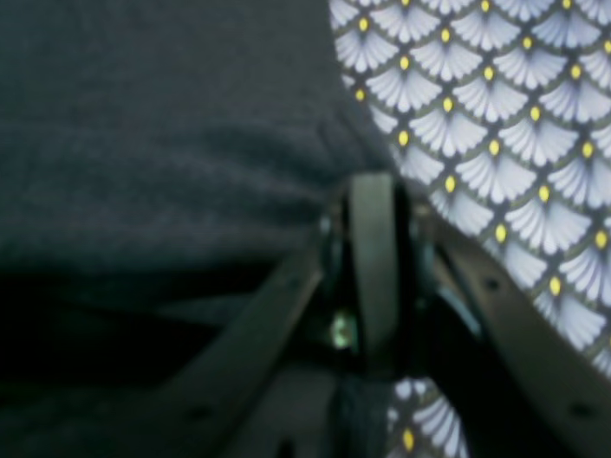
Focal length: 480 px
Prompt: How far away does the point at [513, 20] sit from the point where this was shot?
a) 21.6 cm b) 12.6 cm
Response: a

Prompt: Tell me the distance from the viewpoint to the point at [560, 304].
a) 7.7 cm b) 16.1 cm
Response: b

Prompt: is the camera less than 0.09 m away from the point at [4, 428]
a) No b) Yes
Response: a

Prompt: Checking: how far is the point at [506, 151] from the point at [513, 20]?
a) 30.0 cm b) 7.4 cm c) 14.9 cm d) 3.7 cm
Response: b

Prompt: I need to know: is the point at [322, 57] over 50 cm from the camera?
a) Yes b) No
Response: b

